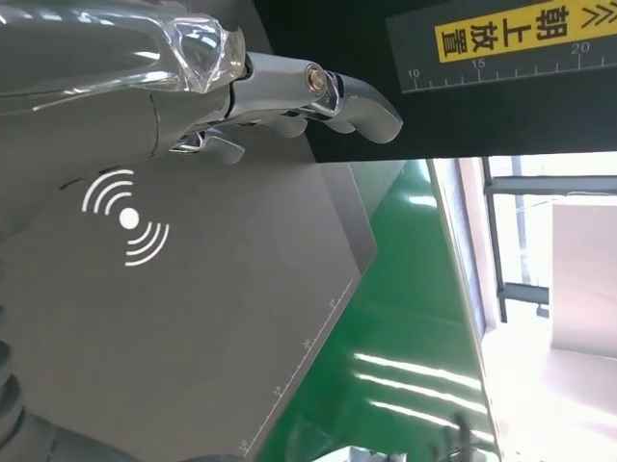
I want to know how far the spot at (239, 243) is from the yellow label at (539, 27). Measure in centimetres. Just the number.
21.8
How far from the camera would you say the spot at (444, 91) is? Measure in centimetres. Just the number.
25.9
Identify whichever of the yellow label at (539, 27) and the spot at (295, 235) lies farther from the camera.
spot at (295, 235)
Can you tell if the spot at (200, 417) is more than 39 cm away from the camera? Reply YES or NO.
NO
